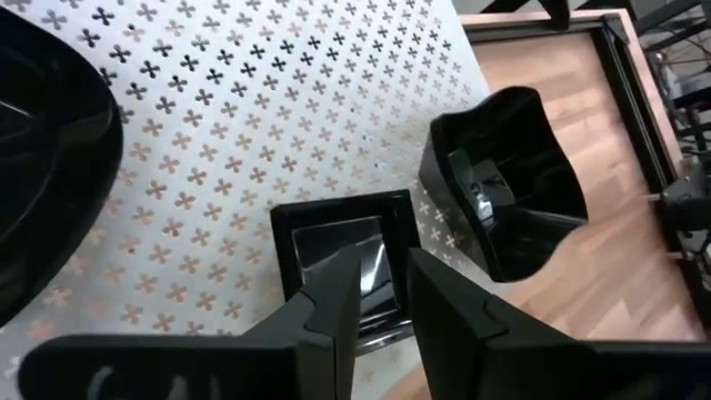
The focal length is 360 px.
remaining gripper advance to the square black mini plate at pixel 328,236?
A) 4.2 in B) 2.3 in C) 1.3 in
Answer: C)
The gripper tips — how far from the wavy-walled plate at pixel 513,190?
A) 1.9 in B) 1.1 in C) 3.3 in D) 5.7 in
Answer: D)
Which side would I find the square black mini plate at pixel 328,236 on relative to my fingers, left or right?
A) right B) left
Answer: B)
